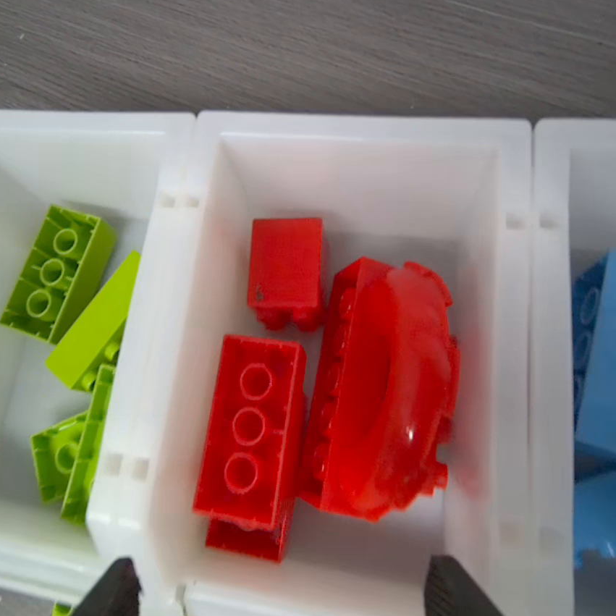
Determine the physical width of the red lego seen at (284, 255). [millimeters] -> Approx. 30 millimeters.
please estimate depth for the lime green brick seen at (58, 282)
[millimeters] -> Approx. 241 millimeters.
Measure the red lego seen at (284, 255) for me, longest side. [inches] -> Approx. 1.7 inches.
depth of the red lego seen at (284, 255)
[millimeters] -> Approx. 208 millimeters.
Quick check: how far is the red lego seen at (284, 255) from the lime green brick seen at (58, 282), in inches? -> Approx. 4.6 inches.
